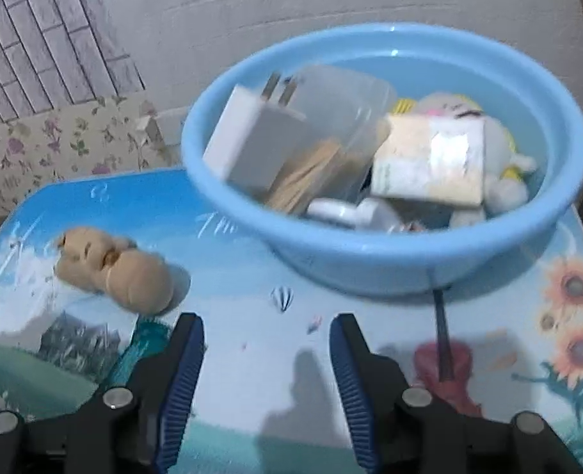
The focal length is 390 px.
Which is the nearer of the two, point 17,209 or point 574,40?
point 17,209

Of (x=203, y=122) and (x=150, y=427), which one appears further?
(x=203, y=122)

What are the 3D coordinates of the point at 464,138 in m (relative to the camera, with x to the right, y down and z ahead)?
(0.091, -0.050, 0.186)

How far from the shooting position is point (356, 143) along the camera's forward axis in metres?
0.20

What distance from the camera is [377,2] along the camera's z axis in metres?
0.60

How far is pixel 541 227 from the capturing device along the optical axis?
139 millimetres

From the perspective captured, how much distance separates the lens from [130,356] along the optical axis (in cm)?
22.4

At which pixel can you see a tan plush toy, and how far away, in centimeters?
(121, 269), 23.3 centimeters

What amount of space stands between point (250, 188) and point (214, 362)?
10.7cm

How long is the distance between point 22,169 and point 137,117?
520 mm

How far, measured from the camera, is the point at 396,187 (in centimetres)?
20.4

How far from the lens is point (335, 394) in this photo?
200 millimetres

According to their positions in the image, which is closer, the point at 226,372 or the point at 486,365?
the point at 486,365

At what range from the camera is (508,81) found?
241 millimetres

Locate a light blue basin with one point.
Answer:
(390, 266)

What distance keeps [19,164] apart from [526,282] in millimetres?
1295

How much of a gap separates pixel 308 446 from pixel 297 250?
10.7cm

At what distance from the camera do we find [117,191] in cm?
36.8

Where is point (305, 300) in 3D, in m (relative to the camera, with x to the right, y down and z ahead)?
(0.009, 0.040, 0.245)
